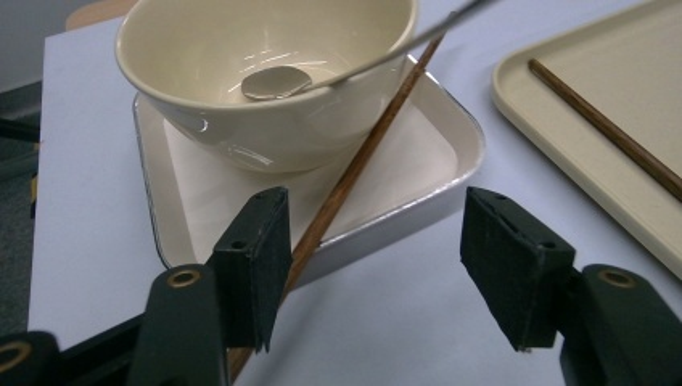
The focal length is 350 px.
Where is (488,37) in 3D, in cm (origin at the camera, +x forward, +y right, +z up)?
(23.0, 9.7, 10.3)

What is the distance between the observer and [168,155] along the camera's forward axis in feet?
0.61

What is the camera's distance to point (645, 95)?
18.6 centimetres

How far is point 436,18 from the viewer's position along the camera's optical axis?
0.25 m

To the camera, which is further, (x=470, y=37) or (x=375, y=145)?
(x=470, y=37)

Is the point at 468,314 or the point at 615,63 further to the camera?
the point at 615,63

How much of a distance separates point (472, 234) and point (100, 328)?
14.7 cm

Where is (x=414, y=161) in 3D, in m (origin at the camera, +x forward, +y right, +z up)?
(0.173, 0.036, 0.016)

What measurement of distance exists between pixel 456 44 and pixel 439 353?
0.627 ft

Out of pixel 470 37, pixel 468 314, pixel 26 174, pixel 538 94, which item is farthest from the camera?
pixel 26 174

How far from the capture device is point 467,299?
136mm

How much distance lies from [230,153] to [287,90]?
0.200 ft

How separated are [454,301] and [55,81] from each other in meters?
0.29

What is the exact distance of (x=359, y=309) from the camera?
5.39 inches

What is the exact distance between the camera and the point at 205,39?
179mm

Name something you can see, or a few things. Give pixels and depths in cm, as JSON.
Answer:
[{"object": "chopstick", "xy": [354, 169], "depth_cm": 14.5}, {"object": "small white tray", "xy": [435, 171], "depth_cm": 16.9}, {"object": "cream bowl", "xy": [243, 73], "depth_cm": 19.5}, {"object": "spoon", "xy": [277, 82], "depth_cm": 18.8}]

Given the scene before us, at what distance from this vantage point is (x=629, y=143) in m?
0.16

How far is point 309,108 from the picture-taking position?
11.1 centimetres
